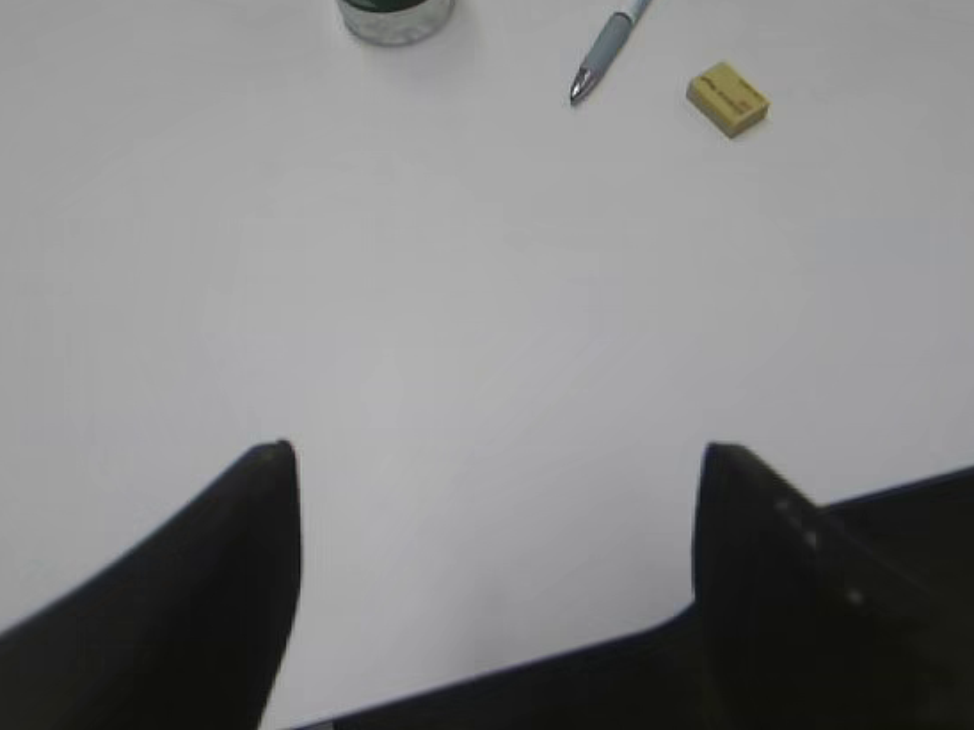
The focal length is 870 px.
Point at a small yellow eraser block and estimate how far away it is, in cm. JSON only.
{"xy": [720, 91], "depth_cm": 40.3}
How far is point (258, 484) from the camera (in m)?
0.103
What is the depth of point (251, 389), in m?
0.354
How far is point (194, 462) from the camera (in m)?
0.341
